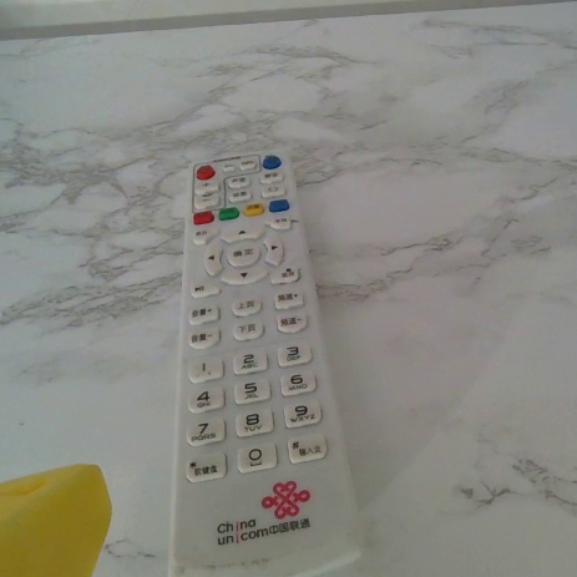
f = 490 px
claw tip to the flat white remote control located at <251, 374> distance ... 7.1cm
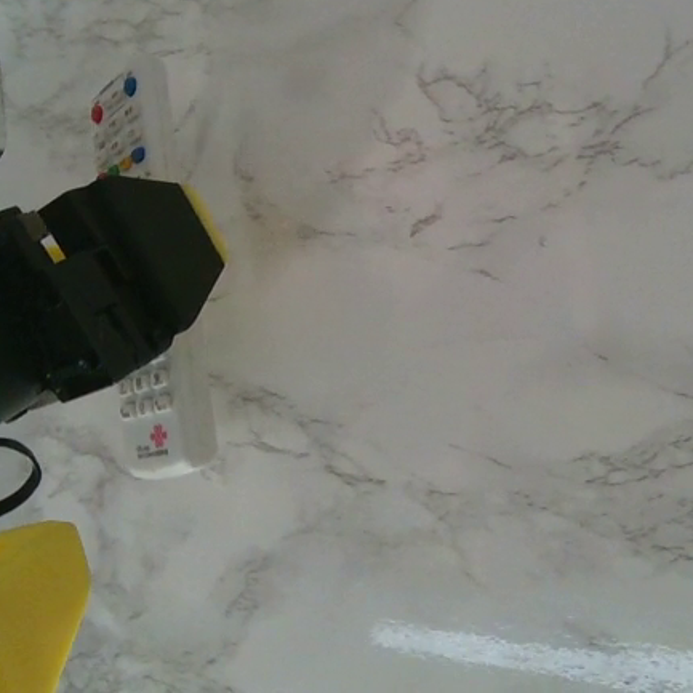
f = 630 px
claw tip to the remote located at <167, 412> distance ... 18.2cm
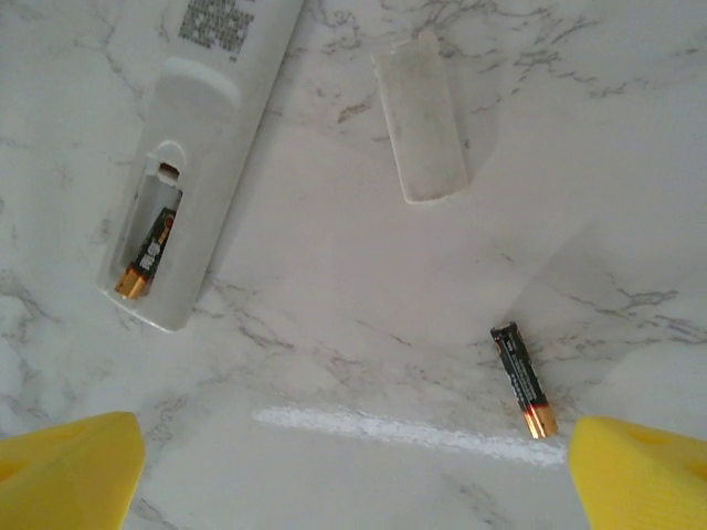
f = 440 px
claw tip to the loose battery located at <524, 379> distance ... 9.0cm
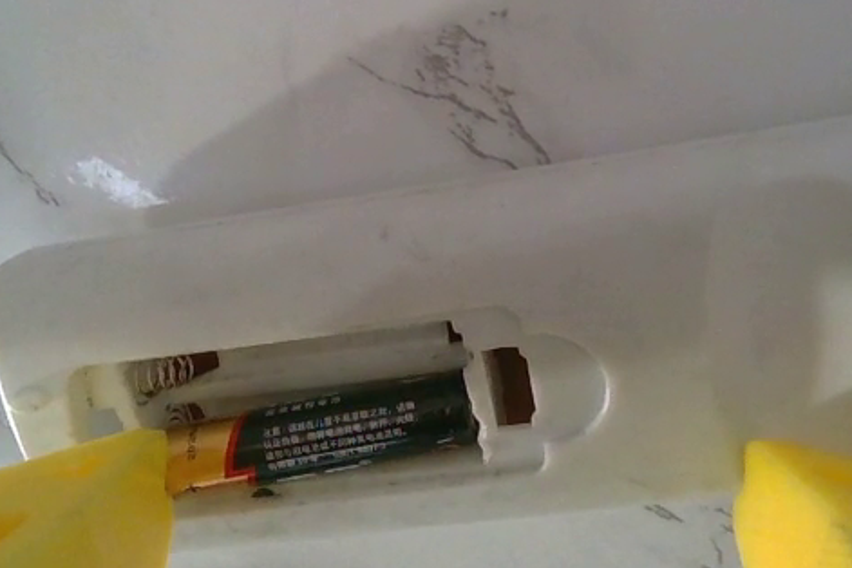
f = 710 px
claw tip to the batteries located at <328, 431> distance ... 1.8cm
